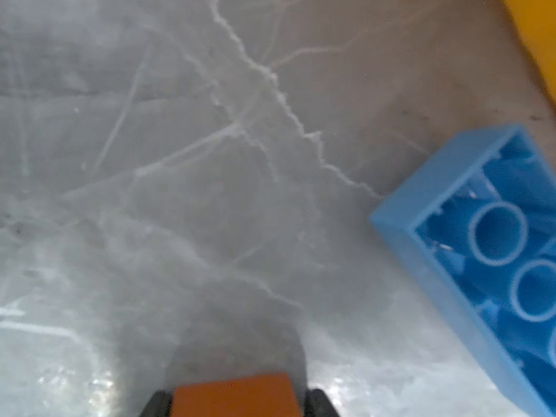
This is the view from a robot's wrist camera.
viewer distance to the spot at (205, 137) = 0.090 meters
measured depth of the spot at (56, 359) = 0.088 meters
the spot at (56, 359) to the spot at (95, 81) dist = 0.068 meters
the spot at (181, 335) depth estimate = 0.094 meters
the spot at (342, 109) depth value = 0.095 meters
